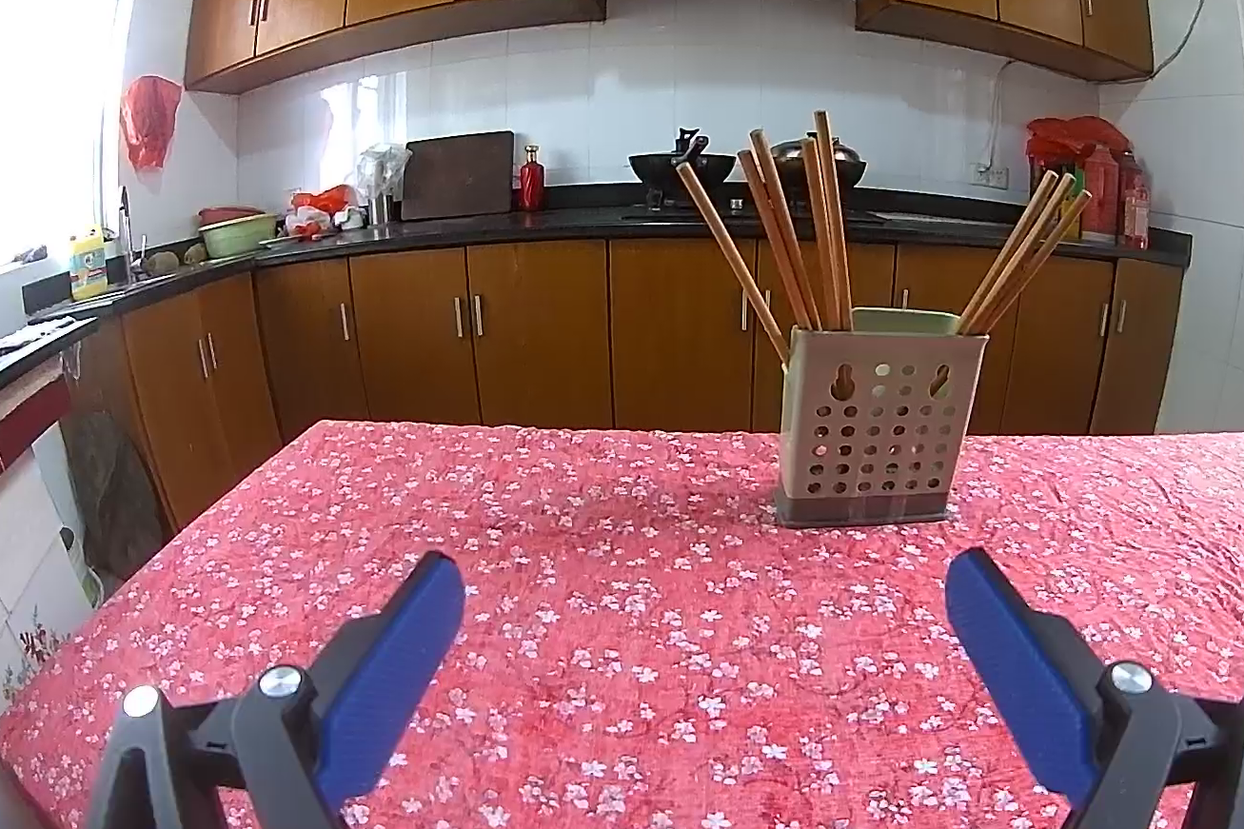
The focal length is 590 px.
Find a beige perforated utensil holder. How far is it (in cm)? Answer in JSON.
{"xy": [876, 399], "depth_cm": 35.0}
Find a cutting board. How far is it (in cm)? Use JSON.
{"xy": [458, 176], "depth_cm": 170.9}
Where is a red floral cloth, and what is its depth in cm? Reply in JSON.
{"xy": [706, 742], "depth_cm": 21.8}
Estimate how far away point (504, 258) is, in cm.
135.1
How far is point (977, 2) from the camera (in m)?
1.332
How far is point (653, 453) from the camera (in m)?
0.480
